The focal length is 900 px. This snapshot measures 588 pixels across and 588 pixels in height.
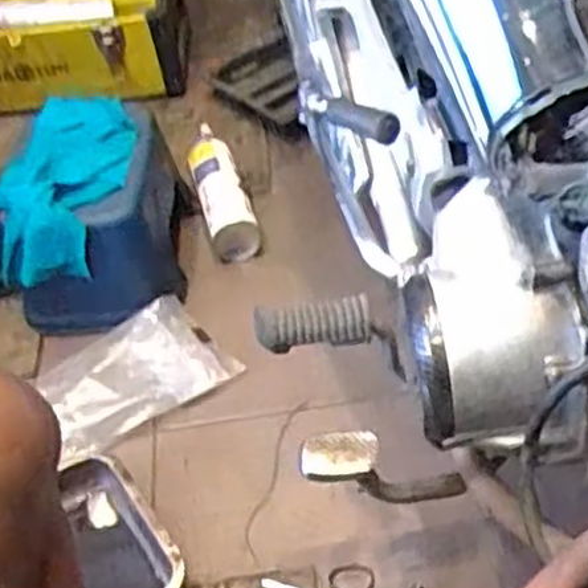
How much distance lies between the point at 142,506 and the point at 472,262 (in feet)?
1.592

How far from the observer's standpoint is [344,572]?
0.898 meters

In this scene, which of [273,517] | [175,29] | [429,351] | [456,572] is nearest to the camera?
[429,351]

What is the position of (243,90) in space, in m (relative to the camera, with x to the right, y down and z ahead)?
(-0.083, -0.344, 1.600)

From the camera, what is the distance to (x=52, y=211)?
1.136 meters

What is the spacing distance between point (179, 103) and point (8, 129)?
280 millimetres

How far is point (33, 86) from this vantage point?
1.652 m

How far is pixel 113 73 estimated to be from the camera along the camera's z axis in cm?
164.3

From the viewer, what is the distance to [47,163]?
4.033 ft

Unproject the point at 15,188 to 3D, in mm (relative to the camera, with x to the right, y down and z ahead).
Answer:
(-347, -129, 1194)

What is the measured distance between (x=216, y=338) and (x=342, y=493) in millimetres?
304

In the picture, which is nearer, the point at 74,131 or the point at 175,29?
the point at 74,131

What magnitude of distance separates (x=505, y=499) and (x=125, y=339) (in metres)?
0.625

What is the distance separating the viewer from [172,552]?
2.900 feet

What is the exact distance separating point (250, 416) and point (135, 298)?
0.757ft

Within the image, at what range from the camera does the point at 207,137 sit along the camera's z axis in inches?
56.56

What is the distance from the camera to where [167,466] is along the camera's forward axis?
1.032m

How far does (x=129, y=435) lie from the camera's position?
107.1 centimetres

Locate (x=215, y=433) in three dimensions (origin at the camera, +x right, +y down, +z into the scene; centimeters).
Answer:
(-9.2, 16.5, 106.5)

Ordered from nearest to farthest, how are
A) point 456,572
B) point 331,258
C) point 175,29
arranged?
point 456,572, point 331,258, point 175,29

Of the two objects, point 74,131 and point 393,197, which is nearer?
point 393,197

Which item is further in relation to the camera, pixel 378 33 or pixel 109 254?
pixel 109 254
